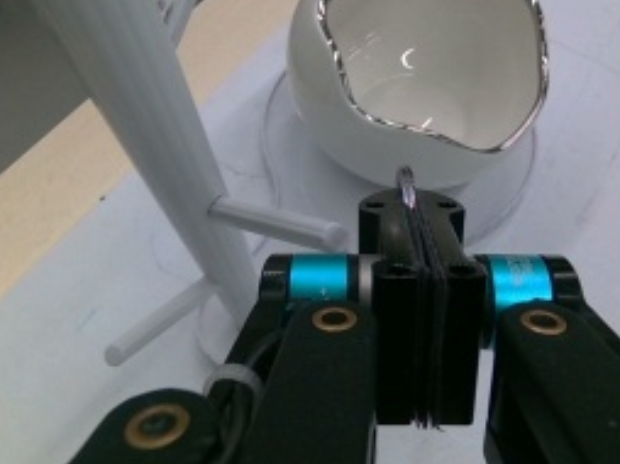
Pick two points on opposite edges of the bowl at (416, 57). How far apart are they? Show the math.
True size ≈ 13.5 cm
Edges: (288, 46), (548, 70)
Size in the image = √((548 - 288)² + (70 - 46)²) = 261 px
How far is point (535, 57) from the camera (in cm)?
27.8
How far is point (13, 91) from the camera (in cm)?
115.4
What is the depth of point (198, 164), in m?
0.136
